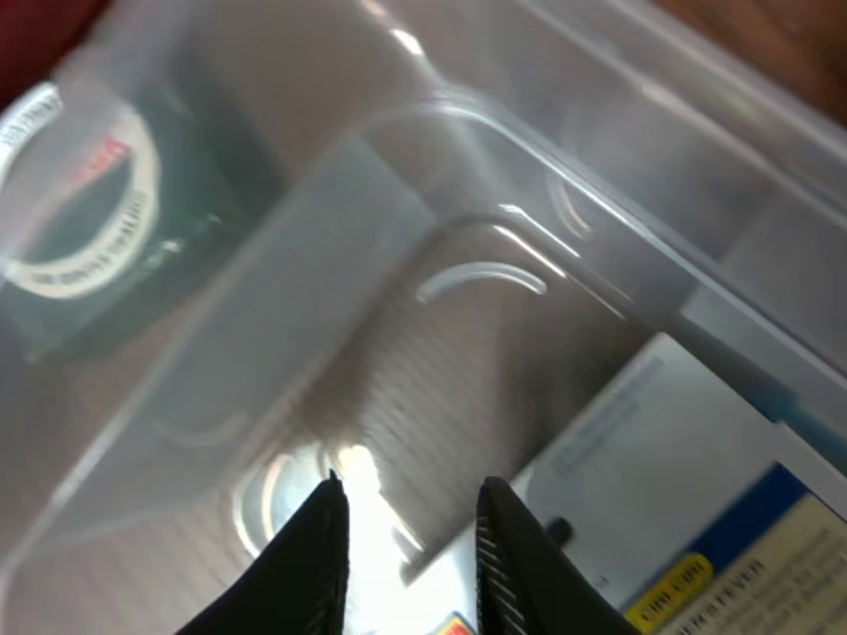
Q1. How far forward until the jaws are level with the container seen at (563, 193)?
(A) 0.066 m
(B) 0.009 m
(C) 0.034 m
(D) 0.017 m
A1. A

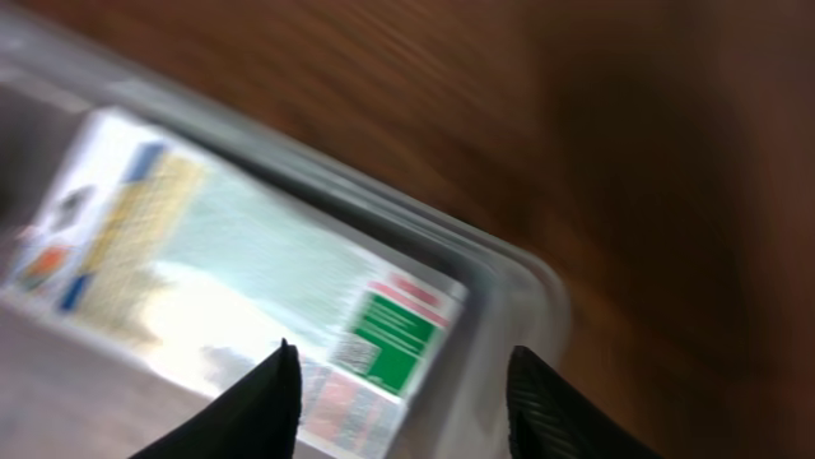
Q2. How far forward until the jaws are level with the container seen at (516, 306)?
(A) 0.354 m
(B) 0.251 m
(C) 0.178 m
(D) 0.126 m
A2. D

